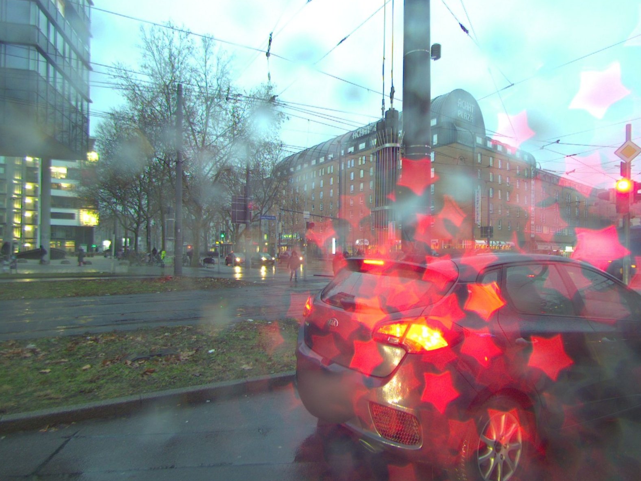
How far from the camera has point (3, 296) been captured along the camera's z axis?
482 inches

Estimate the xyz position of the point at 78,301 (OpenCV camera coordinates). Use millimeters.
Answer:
(-6994, 1686, 11518)

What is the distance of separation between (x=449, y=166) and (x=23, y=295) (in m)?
64.5

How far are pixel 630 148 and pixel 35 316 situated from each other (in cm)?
1454

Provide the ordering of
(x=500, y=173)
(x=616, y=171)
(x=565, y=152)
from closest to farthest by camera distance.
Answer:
(x=565, y=152) < (x=616, y=171) < (x=500, y=173)

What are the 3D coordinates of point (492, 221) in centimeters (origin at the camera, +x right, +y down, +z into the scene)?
(3207, -350, 7535)

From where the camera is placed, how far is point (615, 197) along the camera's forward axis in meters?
28.6

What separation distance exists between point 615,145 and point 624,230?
20.3 meters

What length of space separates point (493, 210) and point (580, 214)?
69.7 metres

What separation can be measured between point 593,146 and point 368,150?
25.0 ft

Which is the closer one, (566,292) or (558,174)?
(566,292)

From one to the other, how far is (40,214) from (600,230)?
47.3 meters

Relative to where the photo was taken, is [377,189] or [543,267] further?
[377,189]

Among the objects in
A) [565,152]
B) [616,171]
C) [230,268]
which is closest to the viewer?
[565,152]

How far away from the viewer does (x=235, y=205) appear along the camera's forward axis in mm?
38268

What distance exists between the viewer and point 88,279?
55.9 feet

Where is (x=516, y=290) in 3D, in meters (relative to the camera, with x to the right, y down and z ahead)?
(1.50, 0.37, 3.09)

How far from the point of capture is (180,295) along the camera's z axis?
12.9m

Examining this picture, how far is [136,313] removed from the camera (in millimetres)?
9117

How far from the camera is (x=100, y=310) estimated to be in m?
9.87

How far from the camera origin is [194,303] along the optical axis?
11023 millimetres

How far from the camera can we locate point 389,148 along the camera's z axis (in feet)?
20.2
